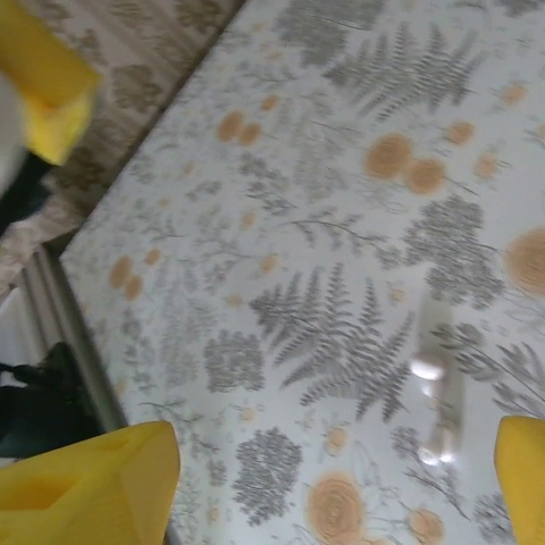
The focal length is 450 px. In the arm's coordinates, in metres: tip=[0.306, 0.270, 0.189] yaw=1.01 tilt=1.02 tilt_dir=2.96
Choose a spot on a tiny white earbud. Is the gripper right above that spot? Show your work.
Tiny white earbud: at (427, 366)
Where the gripper would land: (509, 471)
Offset right in the image ~ -0.033 m
Offset up in the image ~ 0.057 m
Image right, in the arm's axes = (cos(yaw), sin(yaw)) = (cos(1.01), sin(1.01)) = (0.532, 0.847)
Image up, in the arm's axes = (-sin(yaw), cos(yaw)) = (-0.847, 0.532)
Move = offset right * image right + offset up * image up = -0.033 * (0.532, 0.847) + 0.057 * (-0.847, 0.532) = (-0.066, 0.002) m
Goal = tip + move = (0.306, 0.270) + (-0.066, 0.002) = (0.240, 0.272) m
Distance to move = sqrt((-0.066)**2 + 0.002**2) = 0.066 m
Lined up (within 0.02 m)? 0.066 >= 0.02, so no
